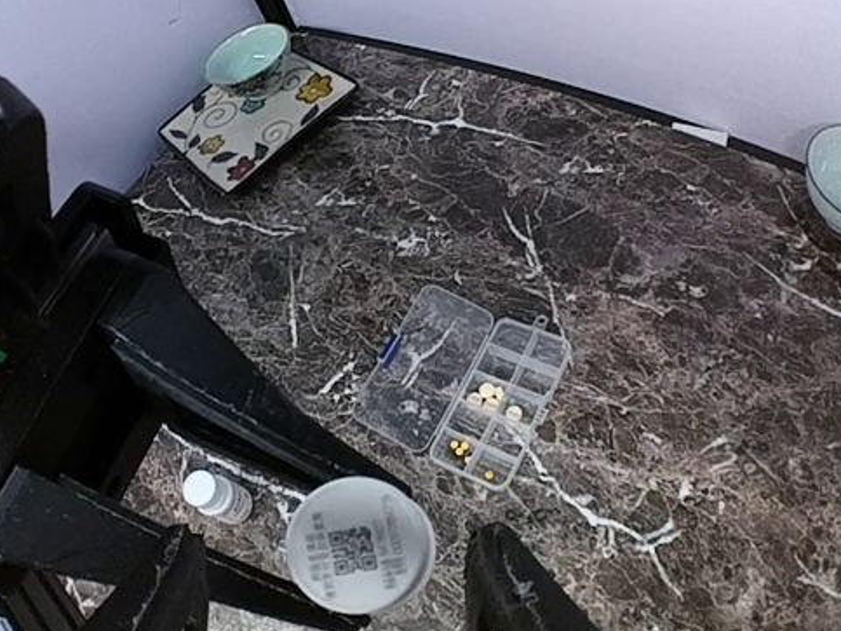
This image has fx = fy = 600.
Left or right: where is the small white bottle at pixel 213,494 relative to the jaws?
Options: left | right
left

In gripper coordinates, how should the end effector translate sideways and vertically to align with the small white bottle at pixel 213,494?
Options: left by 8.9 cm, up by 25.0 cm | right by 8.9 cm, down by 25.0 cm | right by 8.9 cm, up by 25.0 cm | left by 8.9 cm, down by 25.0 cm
left by 8.9 cm, down by 25.0 cm

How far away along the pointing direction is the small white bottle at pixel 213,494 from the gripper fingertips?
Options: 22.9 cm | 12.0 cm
22.9 cm

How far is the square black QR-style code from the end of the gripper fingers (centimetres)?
0.5 cm

